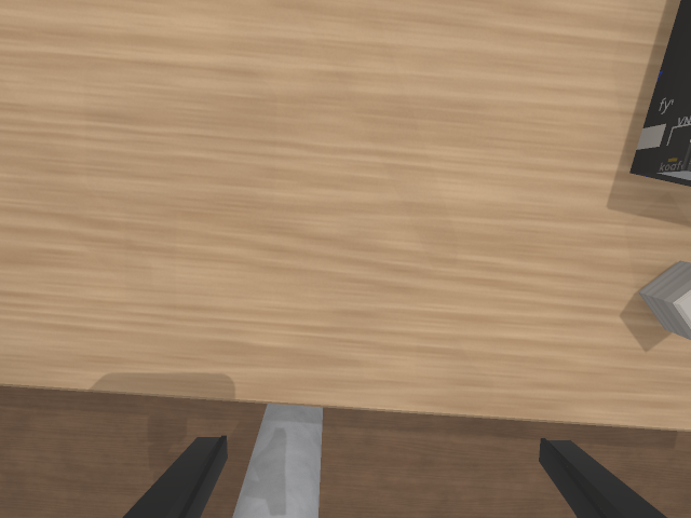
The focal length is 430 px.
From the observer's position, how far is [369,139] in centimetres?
15.6

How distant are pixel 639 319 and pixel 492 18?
0.417 ft

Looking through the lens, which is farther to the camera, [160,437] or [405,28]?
[160,437]

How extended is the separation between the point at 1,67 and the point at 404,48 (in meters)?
0.140

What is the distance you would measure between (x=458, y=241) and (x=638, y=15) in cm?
10.1

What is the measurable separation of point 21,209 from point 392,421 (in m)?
0.899

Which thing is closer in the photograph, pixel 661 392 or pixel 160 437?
pixel 661 392

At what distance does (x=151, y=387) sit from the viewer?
16.8 centimetres

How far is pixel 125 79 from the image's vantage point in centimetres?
15.0

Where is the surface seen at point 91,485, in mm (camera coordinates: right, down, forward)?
(-557, 496, 945)

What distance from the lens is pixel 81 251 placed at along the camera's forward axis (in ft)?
0.522

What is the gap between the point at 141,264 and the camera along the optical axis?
160 mm

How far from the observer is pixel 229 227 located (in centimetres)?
15.9

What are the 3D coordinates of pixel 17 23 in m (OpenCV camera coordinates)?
(-0.111, -0.080, 0.147)

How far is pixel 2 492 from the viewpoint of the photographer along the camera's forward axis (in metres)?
0.942

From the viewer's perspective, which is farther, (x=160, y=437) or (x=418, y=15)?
(x=160, y=437)

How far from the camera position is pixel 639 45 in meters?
0.154
